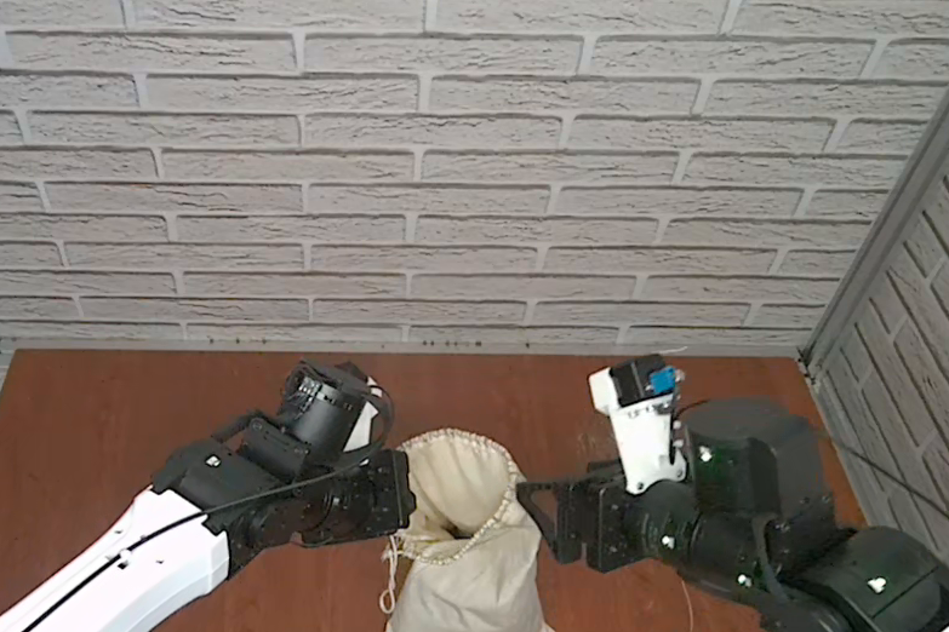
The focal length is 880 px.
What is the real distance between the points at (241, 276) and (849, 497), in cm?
82.2
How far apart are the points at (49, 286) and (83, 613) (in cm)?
81.4
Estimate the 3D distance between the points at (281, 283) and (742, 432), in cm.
77.2
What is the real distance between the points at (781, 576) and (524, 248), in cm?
71.0
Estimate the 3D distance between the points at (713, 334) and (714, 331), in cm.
0.5
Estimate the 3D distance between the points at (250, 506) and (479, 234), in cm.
68.6
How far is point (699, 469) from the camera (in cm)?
52.8
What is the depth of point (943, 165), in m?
1.000
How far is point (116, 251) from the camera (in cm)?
114.3
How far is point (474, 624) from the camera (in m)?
0.843
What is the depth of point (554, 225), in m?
1.115
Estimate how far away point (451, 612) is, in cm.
85.6
